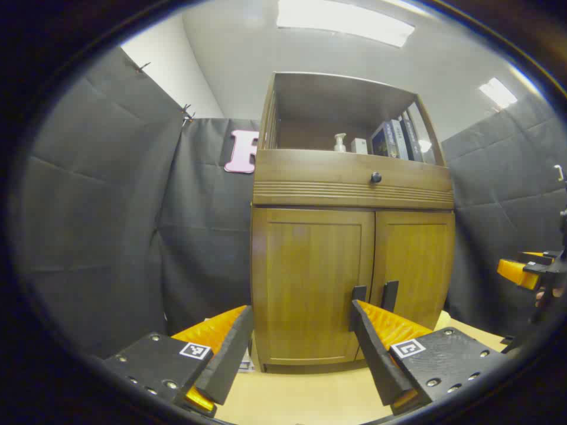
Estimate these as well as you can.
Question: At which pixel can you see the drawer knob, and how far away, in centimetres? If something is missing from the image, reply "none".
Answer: 375,177, 42.1 centimetres

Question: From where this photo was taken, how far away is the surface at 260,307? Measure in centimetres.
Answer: 42.1

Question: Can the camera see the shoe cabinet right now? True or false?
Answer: True.

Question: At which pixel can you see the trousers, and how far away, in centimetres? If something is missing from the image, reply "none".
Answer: none

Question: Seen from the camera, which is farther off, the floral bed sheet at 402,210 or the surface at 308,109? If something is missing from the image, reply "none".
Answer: none

